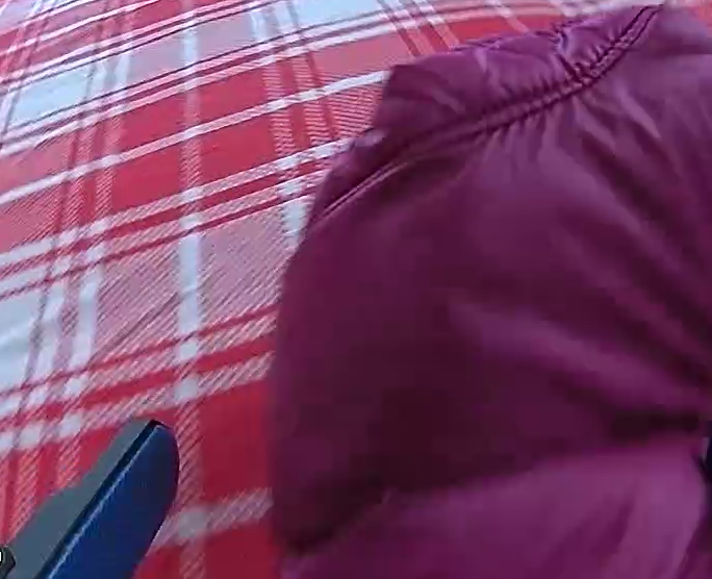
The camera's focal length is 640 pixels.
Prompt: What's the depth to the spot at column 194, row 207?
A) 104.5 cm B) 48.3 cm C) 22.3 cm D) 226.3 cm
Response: C) 22.3 cm

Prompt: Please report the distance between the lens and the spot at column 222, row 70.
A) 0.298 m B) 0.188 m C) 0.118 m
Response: A) 0.298 m

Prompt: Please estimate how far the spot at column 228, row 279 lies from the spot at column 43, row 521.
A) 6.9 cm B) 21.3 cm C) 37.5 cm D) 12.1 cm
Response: D) 12.1 cm

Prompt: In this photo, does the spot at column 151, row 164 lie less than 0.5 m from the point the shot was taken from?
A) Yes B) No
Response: A) Yes

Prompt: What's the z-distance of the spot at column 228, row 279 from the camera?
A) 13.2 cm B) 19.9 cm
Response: B) 19.9 cm

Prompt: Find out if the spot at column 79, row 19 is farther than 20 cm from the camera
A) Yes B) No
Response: A) Yes

